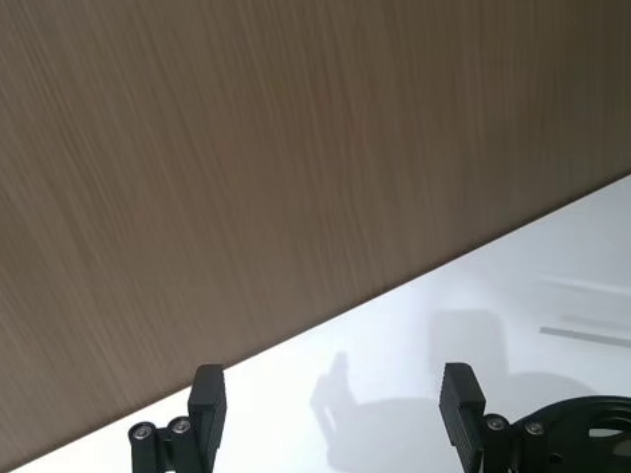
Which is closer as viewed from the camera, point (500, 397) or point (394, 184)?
point (500, 397)

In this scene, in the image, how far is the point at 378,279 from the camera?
0.46 m

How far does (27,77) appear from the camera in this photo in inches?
11.92

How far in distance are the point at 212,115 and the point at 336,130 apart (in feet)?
0.31

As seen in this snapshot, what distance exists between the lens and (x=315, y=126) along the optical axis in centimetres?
38.9

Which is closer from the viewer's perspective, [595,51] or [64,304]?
[64,304]

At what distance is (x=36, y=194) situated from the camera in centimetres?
32.2

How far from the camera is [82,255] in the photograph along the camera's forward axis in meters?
0.34

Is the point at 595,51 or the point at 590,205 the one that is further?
the point at 590,205

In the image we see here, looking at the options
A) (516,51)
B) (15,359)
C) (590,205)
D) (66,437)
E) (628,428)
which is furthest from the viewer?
(590,205)

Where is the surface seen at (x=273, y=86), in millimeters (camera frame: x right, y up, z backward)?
(-28, 102, -366)

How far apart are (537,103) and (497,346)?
9.07 inches

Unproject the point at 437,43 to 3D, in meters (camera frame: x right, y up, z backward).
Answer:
(0.093, 0.146, -0.409)

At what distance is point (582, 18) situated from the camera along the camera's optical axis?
459mm

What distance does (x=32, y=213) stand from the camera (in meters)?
0.32

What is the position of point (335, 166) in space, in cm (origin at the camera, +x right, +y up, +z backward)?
(1.5, 5.2, -40.7)

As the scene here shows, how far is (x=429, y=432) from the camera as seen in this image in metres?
0.31

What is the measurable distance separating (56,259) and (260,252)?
0.14m

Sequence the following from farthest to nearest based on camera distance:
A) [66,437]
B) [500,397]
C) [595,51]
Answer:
[595,51] > [66,437] > [500,397]

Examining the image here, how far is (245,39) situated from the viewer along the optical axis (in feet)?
1.15

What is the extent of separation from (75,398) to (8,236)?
12.8 centimetres

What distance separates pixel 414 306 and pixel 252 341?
0.14 m

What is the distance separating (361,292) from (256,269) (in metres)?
0.10
